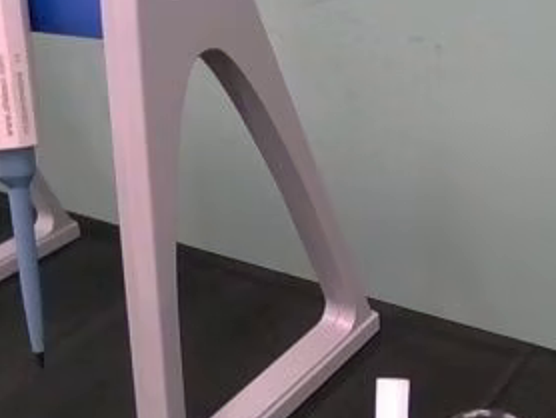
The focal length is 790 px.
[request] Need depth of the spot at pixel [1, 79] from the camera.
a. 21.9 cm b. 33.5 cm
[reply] b. 33.5 cm
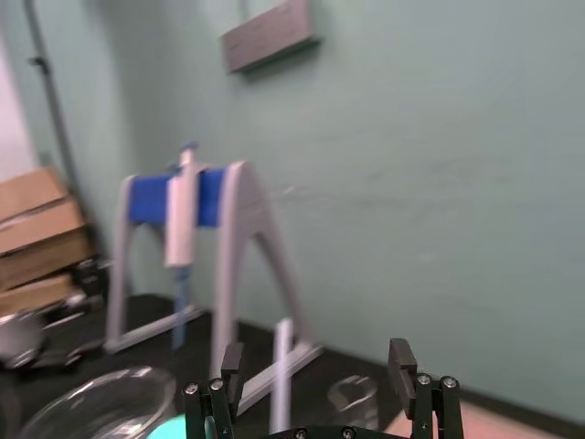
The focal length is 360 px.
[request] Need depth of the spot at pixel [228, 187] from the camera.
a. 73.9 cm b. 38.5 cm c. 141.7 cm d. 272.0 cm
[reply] b. 38.5 cm
